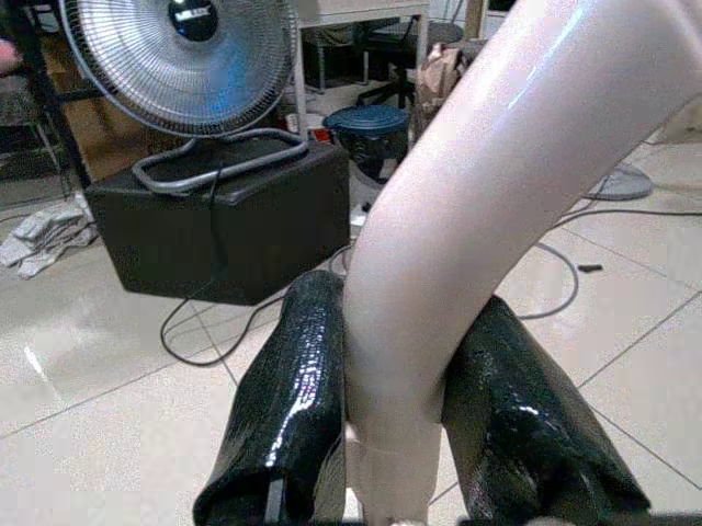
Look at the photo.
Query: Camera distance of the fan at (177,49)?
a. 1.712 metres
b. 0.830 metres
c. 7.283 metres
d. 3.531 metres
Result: b
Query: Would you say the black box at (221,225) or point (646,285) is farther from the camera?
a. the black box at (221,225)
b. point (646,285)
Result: b
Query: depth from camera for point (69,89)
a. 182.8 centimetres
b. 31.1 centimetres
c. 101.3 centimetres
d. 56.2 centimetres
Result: c
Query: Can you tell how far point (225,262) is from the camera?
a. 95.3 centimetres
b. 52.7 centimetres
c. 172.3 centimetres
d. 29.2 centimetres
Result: a
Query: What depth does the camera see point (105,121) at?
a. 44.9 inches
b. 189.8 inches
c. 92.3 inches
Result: a
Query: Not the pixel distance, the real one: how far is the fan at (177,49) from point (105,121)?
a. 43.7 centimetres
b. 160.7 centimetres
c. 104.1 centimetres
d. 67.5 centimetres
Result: a
